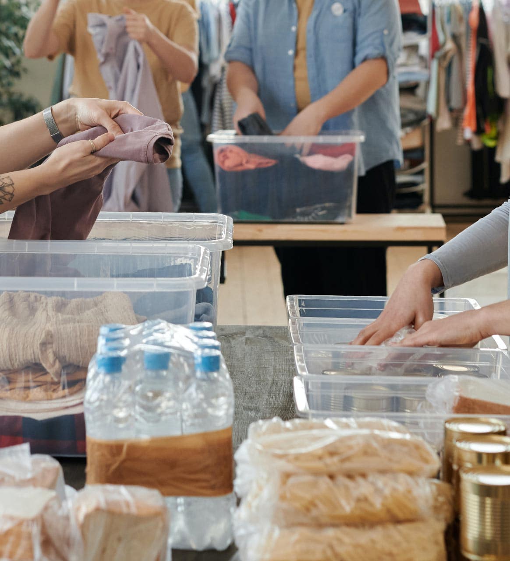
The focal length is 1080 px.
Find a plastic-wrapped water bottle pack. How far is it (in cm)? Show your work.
Position in the image: (165, 424)
Opposite edges: (133, 327), (206, 547)
Size in the image = √((206 - 133)² + (547 - 327)²) = 232 px
Physical size ≈ 27.9 cm
Depth = focal length · physical size / size in the image = 1080 · 27.9 / 232 = 129.9 cm
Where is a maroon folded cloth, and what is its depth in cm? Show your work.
Position in the image: (88, 192)
Opposite edges: (9, 238), (162, 122)
Size in the image = √((162 - 9)² + (238 - 122)²) = 192 px
Physical size ≈ 35.3 cm
Depth = focal length · physical size / size in the image = 1080 · 35.3 / 192 = 198.6 cm
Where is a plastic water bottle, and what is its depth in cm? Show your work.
Position in the image: (198, 420)
Opposite edges: (200, 549), (210, 350)
Size in the image = √((210 - 200)² + (549 - 350)²) = 199 px
Physical size ≈ 24.1 cm
Depth = focal length · physical size / size in the image = 1080 · 24.1 / 199 = 130.8 cm
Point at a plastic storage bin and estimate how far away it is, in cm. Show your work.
Position in the image: (349, 332)
Opposite edges: (289, 327), (502, 340)
Size in the image = √((502 - 289)² + (340 - 327)²) = 213 px
Physical size ≈ 36.9 cm
Depth = focal length · physical size / size in the image = 1080 · 36.9 / 213 = 187.1 cm
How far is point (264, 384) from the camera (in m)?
1.814
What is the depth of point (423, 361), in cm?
167.9
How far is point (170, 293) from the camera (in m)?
1.582
